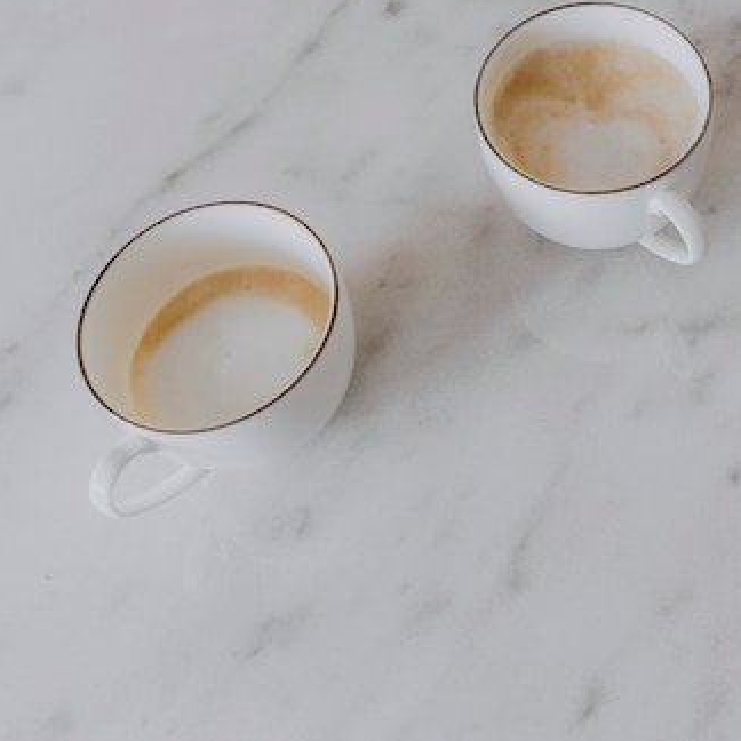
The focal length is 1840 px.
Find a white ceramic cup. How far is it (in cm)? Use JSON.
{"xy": [158, 287], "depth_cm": 57.6}
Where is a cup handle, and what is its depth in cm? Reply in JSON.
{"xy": [147, 495], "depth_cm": 54.6}
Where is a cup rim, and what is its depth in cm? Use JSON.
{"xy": [284, 389], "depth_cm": 53.6}
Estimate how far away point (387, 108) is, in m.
0.641
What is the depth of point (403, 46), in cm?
65.6
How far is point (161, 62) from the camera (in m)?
0.655
